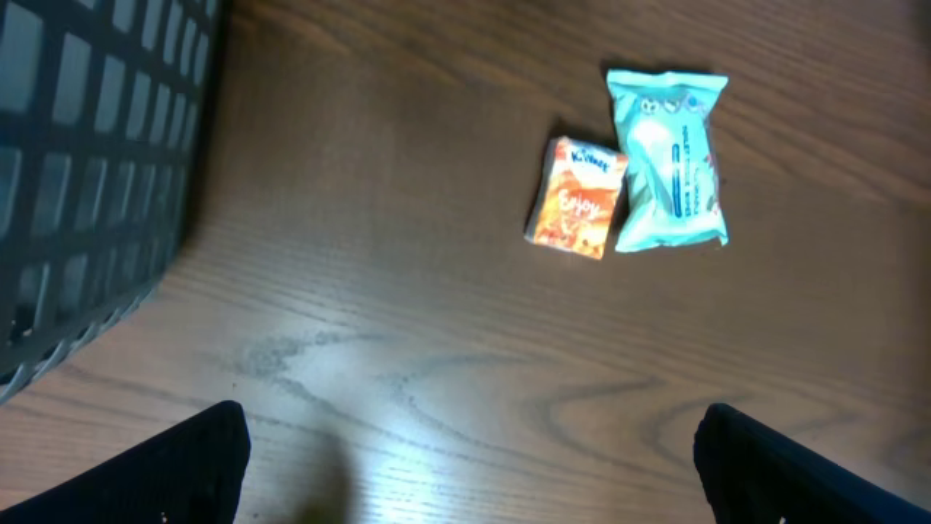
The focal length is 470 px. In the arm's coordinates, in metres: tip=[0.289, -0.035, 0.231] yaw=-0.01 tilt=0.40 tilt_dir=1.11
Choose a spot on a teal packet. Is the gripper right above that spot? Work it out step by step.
Teal packet: pixel (664, 102)
Where the gripper would land: (406, 276)
Error right in the picture ≈ 0.167 m
Error up in the picture ≈ 0.119 m
Picture right, in the arm's axes = (cos(yaw), sin(yaw)) = (cos(-0.01), sin(-0.01)) = (1.000, -0.010)
Picture up, in the arm's axes = (-sin(yaw), cos(yaw)) = (0.010, 1.000)
Move = error right × picture right + error up × picture up = 0.167 × (1.000, -0.010) + 0.119 × (0.010, 1.000) = (0.168, 0.117) m
Target = tip + move = (0.289, -0.035) + (0.168, 0.117) = (0.457, 0.082) m
Distance to move = √(0.168² + 0.117²) = 0.205 m
Lined up (within 0.02 m)? 0.205 ≥ 0.02, so no
